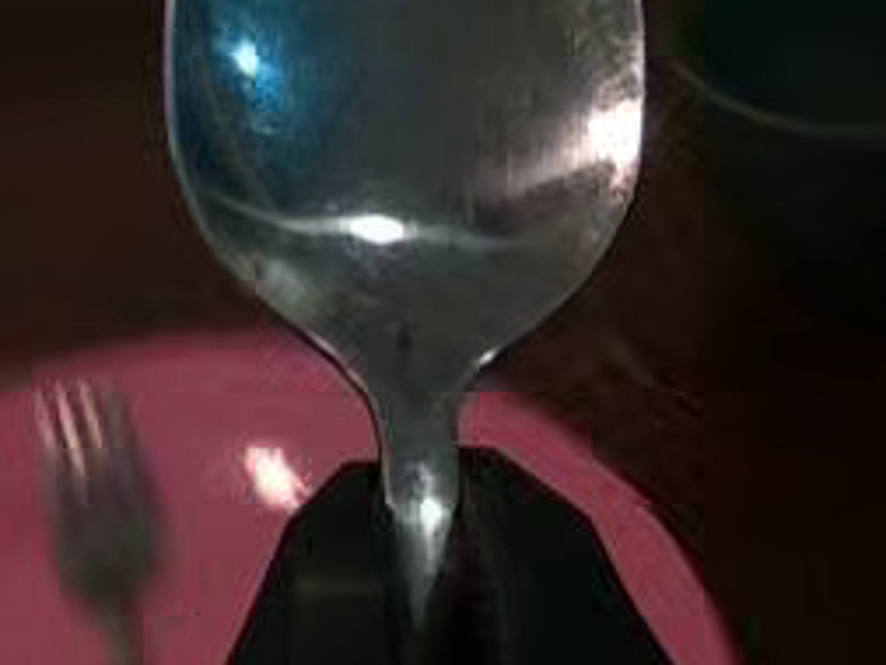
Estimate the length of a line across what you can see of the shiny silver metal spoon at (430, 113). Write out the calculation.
Physical span ≈ 4.2 cm
Edges: (166, 113), (642, 113)
Span in the image = 642 - 166 = 476 px
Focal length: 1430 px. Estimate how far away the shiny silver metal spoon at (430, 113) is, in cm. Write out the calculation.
Distance = focal length * physical span / span in the image = 1430 * 4.2 / 476 = 12.6 cm
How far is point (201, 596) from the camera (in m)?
0.26
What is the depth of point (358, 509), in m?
0.09
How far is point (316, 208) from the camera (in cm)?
12.2
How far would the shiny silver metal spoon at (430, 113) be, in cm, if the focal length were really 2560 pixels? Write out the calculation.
Distance = focal length * physical span / span in the image = 2560 * 4.2 / 476 = 22.6 cm
